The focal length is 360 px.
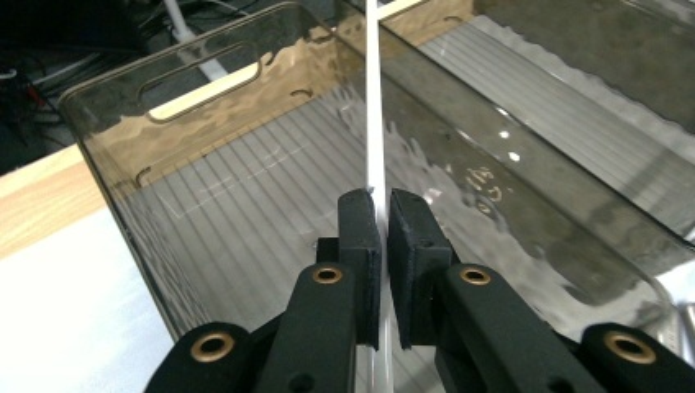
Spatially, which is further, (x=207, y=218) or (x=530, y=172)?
(x=207, y=218)

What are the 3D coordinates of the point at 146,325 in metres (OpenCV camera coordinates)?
(-0.115, 0.074, 0.203)

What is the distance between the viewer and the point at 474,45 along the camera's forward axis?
1.087 ft

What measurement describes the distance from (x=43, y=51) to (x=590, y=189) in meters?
1.625

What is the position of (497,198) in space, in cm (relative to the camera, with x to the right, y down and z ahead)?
(8.2, 0.1, 19.3)

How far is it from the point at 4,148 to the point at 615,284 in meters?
1.603

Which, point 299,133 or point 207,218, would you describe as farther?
point 299,133

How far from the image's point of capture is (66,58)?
135.4 cm

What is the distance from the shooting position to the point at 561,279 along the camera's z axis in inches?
8.45

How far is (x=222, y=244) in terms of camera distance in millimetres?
227

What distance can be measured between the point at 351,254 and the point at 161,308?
0.310 feet

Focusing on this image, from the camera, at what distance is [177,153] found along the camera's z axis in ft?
0.839

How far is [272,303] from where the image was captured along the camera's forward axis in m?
0.208

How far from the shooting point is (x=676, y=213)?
23.8cm

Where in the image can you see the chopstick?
[376,123]

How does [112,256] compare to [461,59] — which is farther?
[461,59]

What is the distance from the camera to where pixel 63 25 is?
3.641 ft

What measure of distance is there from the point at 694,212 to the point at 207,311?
321 mm
